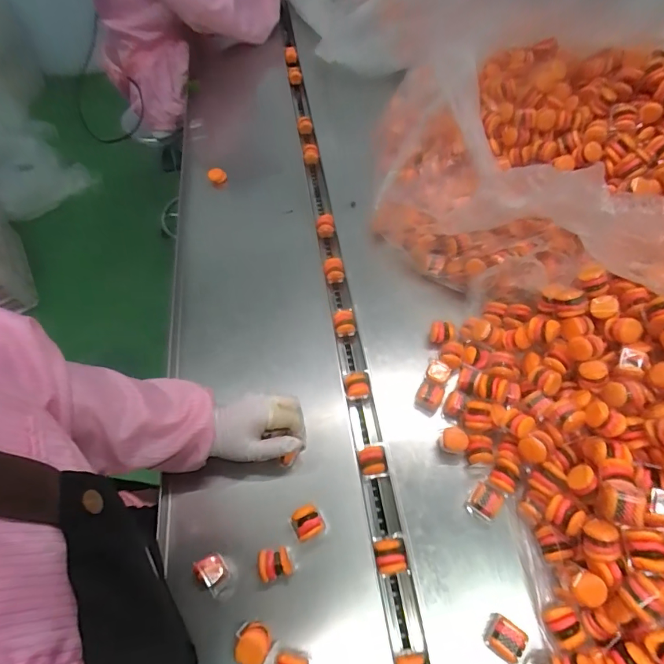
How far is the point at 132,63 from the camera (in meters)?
1.058

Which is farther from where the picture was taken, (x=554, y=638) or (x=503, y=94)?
(x=503, y=94)

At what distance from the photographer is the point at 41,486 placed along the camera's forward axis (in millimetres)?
228

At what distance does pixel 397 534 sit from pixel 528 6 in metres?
0.751

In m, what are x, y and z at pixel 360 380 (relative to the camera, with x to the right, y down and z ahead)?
(0.038, 0.064, 0.543)

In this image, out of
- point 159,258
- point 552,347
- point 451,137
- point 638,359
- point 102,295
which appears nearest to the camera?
point 638,359

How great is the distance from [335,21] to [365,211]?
45.5 centimetres

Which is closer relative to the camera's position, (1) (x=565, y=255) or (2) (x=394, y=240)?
(1) (x=565, y=255)

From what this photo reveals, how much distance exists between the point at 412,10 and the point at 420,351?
69.7 centimetres

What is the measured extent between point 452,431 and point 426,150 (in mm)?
434

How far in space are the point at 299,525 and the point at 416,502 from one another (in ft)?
0.444

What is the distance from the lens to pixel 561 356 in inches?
19.42

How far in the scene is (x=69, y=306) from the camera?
211.5 centimetres

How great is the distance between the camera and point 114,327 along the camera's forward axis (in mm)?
2206

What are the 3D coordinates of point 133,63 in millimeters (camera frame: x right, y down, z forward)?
(-507, -686, 1054)

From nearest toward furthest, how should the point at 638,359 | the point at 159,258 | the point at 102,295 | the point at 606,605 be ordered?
the point at 606,605 < the point at 638,359 < the point at 159,258 < the point at 102,295

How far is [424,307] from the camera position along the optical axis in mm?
625

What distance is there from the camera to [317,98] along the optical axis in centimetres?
97.9

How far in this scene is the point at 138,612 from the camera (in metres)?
0.256

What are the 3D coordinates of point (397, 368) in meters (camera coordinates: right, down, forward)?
(0.089, 0.050, 0.561)

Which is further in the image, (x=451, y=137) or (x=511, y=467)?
(x=451, y=137)

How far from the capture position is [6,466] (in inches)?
8.55

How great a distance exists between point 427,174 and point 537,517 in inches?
18.96
